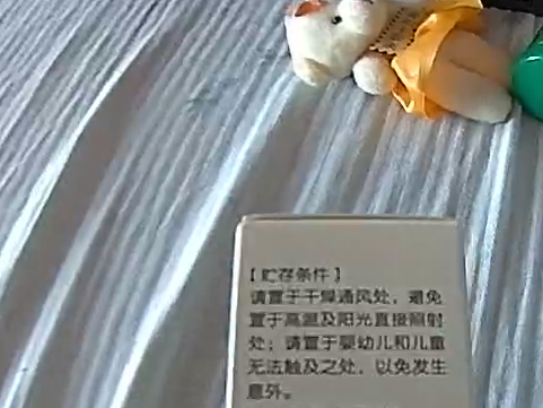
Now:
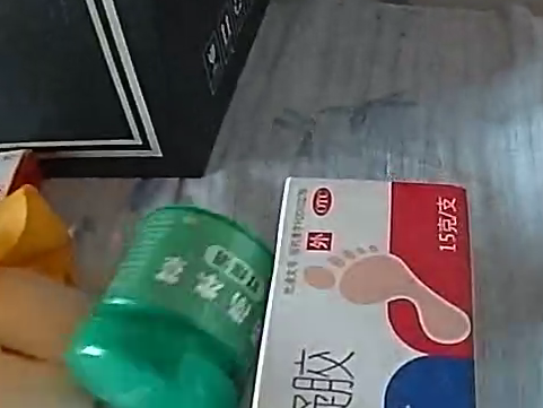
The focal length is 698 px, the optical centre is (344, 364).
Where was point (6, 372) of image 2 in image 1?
[460, 77]
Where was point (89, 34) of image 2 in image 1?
out of view
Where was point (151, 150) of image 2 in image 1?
out of view
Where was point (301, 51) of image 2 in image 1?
out of view
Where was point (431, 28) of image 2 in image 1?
out of view
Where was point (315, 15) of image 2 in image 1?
out of view
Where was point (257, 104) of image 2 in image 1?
out of view
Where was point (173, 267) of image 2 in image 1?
out of view
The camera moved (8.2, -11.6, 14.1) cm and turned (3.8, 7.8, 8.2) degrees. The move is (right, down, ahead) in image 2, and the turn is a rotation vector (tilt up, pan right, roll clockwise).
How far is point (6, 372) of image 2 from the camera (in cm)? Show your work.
Same point in image 1: (460, 77)
Lens distortion: too large to triangulate
Estimated depth: about 15.9 cm
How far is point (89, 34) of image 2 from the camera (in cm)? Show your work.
Same point in image 1: out of view, so can't triangulate
Estimated depth: about 16.3 cm
